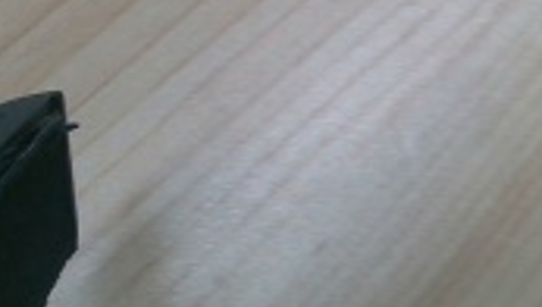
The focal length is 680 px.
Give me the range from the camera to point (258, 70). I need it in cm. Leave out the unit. 13.6
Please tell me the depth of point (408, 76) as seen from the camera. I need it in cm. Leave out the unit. 13.5
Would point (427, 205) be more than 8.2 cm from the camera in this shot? yes
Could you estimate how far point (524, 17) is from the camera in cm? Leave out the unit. 13.9
